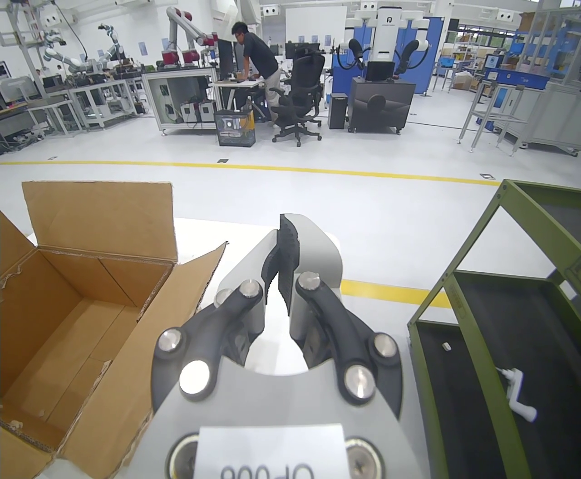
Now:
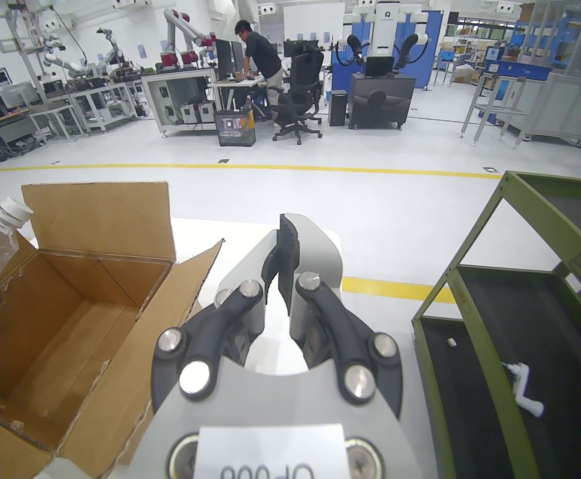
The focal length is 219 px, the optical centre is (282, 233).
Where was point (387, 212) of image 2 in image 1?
[385, 216]
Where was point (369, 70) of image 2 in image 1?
[370, 74]
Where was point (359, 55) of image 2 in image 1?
[360, 59]
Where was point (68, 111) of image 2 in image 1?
[67, 107]
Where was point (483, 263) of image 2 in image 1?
[479, 269]
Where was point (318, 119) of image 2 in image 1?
[318, 122]
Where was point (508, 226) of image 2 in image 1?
[505, 233]
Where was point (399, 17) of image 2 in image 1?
[400, 22]
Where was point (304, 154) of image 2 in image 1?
[303, 156]
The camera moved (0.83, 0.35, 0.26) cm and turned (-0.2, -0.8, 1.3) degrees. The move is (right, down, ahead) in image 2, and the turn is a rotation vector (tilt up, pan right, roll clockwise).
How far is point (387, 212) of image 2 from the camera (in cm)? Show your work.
Match in image 1: (385, 216)
Lens distortion: small
Corrected for the turn = (385, 216) rotated by (0.2, 0.8, -1.3) degrees = (388, 213)
Shift in x = 388 - 387 = 1 px, too small to triangulate
Depth: about 161.5 cm
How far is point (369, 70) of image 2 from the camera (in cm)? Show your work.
Match in image 1: (370, 74)
Lens distortion: too large to triangulate
Depth: about 282.0 cm
